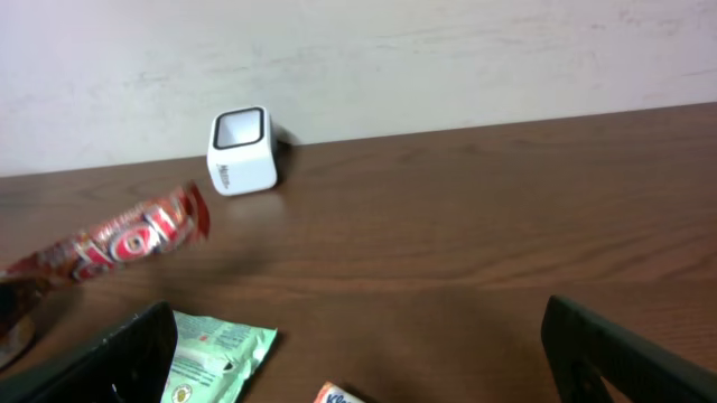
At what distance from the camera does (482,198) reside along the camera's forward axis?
40.8 centimetres

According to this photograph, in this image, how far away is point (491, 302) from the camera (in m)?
0.288

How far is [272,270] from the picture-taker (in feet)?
1.184

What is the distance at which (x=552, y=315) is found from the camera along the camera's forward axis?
0.091 meters

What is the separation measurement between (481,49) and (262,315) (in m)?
0.456

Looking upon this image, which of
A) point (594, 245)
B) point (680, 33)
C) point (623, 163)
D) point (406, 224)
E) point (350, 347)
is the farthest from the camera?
point (680, 33)

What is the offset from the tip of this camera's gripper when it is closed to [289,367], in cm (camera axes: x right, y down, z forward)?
(-4.8, 8.9, 17.3)

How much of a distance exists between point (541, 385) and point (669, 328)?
0.339ft

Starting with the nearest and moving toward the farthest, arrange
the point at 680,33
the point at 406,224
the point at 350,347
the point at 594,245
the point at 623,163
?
1. the point at 350,347
2. the point at 594,245
3. the point at 406,224
4. the point at 623,163
5. the point at 680,33

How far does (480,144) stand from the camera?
20.36 inches

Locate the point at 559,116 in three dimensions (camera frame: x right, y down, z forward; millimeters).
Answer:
(315, -128, 557)

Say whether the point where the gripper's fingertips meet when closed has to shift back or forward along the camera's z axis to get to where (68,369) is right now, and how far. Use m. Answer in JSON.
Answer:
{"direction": "back", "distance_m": 0.031}

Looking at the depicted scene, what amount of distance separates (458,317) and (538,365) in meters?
0.062

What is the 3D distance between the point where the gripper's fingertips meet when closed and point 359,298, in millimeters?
225

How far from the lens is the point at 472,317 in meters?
0.279

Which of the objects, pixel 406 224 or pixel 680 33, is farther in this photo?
pixel 680 33

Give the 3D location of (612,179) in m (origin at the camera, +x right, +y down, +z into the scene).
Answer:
(0.285, -0.023, 0.399)

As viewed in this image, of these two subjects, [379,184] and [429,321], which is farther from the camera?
[379,184]

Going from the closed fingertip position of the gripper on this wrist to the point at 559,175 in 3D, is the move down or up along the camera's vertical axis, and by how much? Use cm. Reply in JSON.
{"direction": "up", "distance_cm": 6.4}

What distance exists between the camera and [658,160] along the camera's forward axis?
1.367 ft

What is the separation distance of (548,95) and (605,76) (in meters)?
0.079

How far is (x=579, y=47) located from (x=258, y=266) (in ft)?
1.706

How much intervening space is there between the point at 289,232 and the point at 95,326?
7.92 inches

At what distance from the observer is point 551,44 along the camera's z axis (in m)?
0.507

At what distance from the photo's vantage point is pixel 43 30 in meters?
0.562

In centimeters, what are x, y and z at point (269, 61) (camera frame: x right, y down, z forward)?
(-13.1, -21.2, 55.2)
